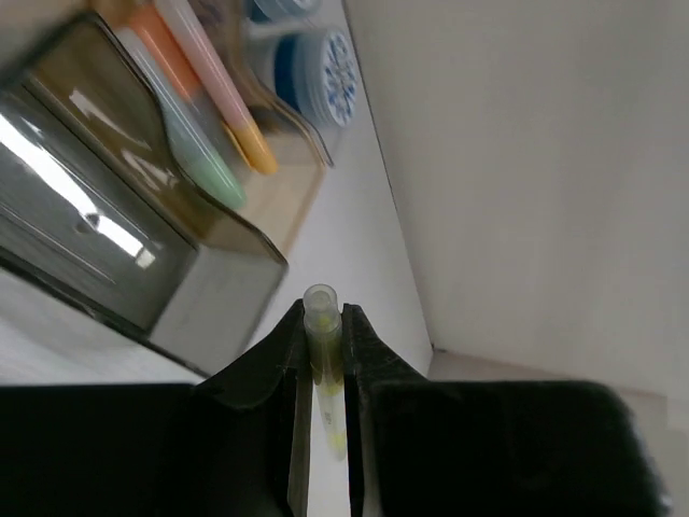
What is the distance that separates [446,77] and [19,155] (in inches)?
16.49

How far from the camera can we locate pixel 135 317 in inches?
9.38

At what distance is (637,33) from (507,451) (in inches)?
18.72

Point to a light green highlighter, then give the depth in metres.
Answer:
[195, 144], 0.238 metres

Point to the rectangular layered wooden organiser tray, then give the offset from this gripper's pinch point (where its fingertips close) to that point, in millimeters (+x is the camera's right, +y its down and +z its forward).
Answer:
(129, 253), offset (-113, -22, 79)

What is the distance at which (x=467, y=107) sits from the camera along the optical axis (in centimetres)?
49.0

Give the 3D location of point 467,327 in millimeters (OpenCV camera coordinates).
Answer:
(262, 138, 918)

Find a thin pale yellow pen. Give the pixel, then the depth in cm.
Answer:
(321,297), 11.5 cm

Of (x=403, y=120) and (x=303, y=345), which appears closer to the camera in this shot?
(x=303, y=345)

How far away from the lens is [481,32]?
419mm

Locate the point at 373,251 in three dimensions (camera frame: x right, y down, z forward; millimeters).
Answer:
(35, -18, 577)

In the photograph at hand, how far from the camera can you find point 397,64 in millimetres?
479

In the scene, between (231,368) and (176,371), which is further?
(176,371)

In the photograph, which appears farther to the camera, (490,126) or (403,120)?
(403,120)

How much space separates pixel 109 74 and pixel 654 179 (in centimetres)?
54.6

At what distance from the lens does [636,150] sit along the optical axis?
17.98 inches

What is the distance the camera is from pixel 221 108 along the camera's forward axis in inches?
9.46

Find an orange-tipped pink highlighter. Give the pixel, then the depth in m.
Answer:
(231, 108), 0.240 m

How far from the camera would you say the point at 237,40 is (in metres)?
0.222

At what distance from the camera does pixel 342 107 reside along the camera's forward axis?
27.8 cm

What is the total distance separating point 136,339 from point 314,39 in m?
0.206
